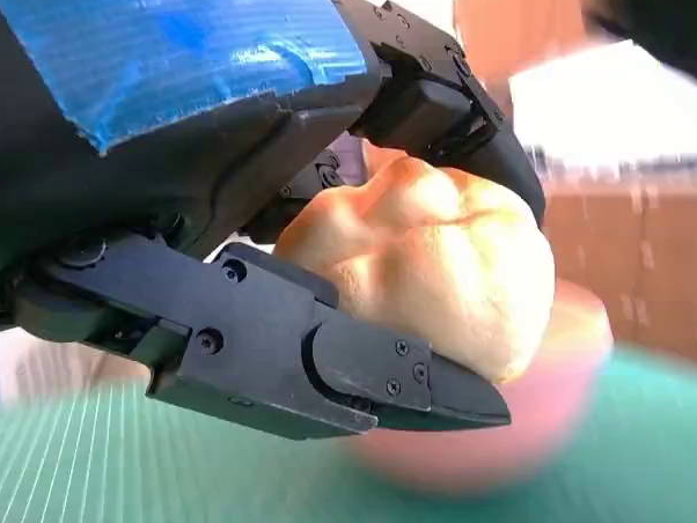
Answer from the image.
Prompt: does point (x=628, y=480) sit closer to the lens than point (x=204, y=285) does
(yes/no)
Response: no

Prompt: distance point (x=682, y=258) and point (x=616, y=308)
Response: 411 mm

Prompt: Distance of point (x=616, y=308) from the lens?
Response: 2217 mm

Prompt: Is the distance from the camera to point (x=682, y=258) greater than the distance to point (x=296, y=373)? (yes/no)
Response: yes

